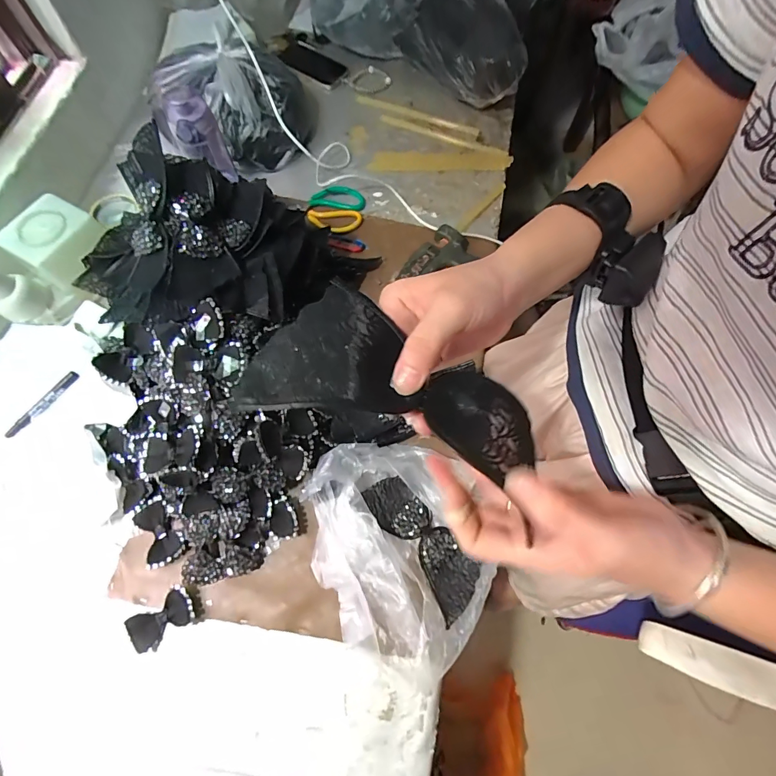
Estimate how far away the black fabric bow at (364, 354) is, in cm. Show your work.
Endpoints: (243, 371), (534, 459)
True size: about 18.2 cm
Size in pixels = sqrt((534 - 243)^2 + (459 - 371)^2) = 304 px
Focal length: about 420 px
Depth = focal length * true size / size in pixels = 420 * 18.2 / 304 = 25.1 cm
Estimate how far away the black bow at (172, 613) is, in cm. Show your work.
Endpoints: (130, 641), (200, 594)
True size: about 10.9 cm
Size in pixels = sqrt((200 - 130)^2 + (641 - 594)^2) = 84 px
Depth = focal length * true size / size in pixels = 420 * 10.9 / 84 = 54.5 cm
